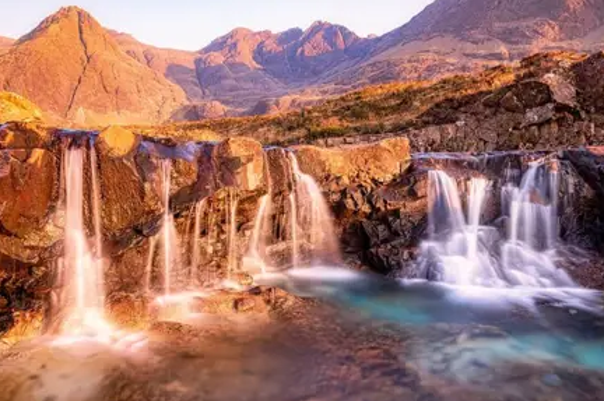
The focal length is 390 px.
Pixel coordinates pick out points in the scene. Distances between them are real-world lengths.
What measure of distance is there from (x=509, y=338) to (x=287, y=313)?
3.74m

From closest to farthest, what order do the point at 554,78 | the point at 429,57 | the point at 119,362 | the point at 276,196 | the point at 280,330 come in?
1. the point at 119,362
2. the point at 280,330
3. the point at 276,196
4. the point at 554,78
5. the point at 429,57

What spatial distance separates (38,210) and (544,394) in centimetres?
833

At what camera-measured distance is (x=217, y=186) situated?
27.7 feet

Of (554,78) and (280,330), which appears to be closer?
(280,330)

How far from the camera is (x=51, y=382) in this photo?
16.5 feet

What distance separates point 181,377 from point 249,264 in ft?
16.0

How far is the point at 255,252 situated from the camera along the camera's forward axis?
399 inches

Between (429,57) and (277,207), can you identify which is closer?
(277,207)

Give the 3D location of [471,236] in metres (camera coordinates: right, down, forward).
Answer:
(4.27, 0.90, 10.27)

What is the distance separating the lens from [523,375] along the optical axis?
18.2 ft

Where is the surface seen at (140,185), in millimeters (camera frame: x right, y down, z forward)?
(-3212, -313, 7641)

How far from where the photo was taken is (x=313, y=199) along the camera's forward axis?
10.5m

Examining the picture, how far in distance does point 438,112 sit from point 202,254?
53.4 feet

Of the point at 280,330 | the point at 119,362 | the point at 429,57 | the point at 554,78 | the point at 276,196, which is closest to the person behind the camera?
the point at 119,362

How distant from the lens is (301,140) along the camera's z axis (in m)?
21.5

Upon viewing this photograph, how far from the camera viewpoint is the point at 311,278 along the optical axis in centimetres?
986

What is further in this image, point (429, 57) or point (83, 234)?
point (429, 57)

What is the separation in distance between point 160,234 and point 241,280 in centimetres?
214

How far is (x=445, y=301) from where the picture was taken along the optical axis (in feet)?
27.5

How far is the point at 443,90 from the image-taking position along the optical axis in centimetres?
2323

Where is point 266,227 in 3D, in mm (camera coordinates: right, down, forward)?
(-946, 668, 10143)

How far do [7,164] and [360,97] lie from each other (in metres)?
24.8
